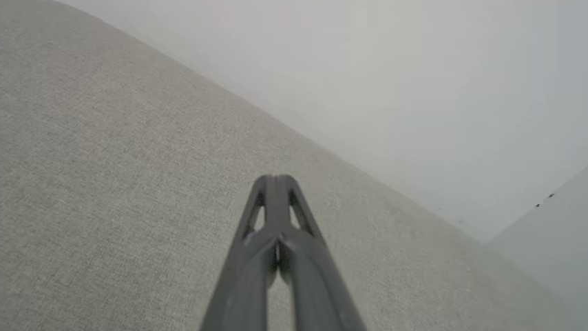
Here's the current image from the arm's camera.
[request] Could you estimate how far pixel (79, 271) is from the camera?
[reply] It's about 19.6 cm away.
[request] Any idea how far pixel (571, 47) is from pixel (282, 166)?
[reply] Approximately 61.4 cm.
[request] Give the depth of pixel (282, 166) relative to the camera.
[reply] About 38.6 cm.
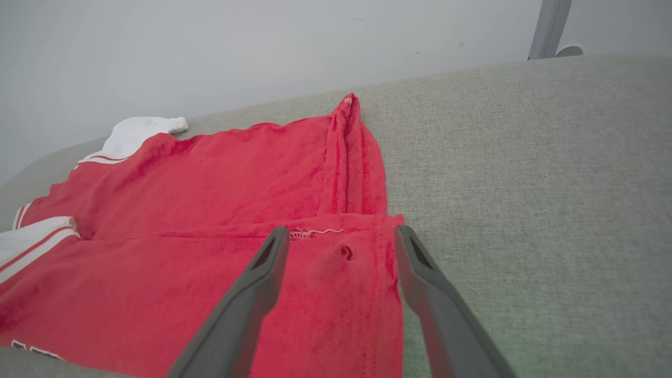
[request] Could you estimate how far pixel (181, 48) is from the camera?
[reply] It's about 46.2 cm away.
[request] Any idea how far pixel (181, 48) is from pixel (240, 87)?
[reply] Approximately 11.8 cm.
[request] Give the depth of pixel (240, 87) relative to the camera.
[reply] About 51.8 cm.
